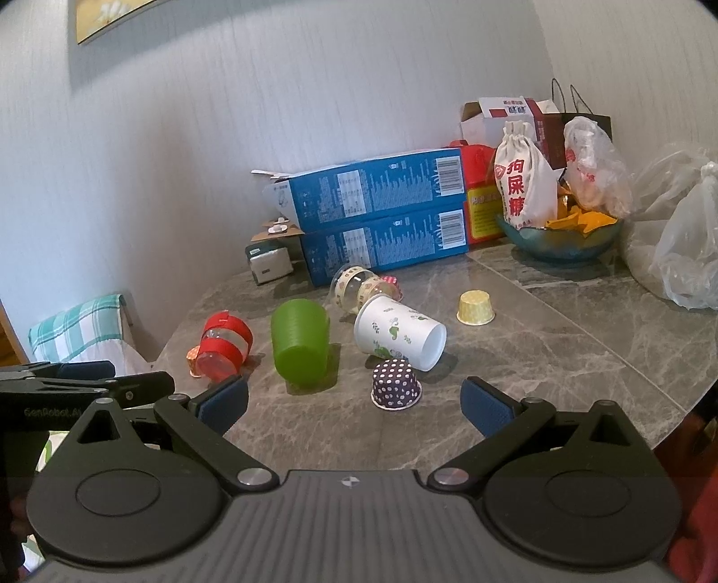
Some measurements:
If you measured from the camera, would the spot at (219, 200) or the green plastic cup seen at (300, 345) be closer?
green plastic cup seen at (300, 345)
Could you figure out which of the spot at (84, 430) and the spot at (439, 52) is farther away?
spot at (439, 52)
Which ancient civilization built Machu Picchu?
The Inca civilization built Machu Picchu.
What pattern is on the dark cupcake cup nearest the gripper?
Dots
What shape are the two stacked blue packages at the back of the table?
Rectangular boxes
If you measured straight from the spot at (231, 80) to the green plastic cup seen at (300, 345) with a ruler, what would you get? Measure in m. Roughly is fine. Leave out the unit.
0.69
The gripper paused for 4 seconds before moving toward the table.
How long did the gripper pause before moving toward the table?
4 seconds
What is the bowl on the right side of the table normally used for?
It is normally used for holding food or other small items.
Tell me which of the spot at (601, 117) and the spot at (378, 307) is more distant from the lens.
spot at (601, 117)
